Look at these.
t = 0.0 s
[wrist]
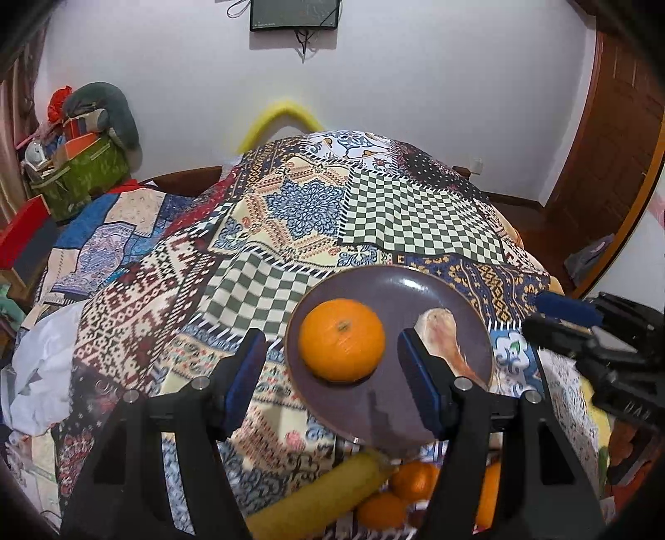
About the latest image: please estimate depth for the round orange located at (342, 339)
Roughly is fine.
18 cm
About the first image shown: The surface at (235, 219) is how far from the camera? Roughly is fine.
32 cm
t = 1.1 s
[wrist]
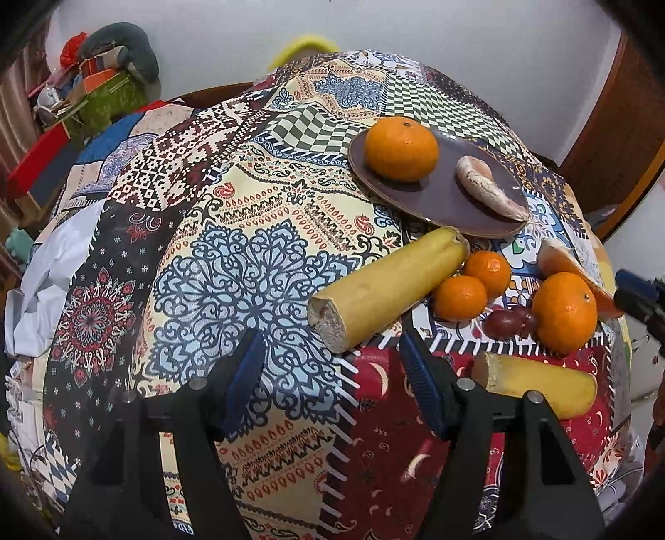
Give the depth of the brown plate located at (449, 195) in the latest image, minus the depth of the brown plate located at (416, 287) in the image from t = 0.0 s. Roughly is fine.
-5 cm
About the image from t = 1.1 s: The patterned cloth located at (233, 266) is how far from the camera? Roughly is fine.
14 cm
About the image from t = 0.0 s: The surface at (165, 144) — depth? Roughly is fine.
108 cm
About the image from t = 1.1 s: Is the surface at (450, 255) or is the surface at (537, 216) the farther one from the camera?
the surface at (537, 216)
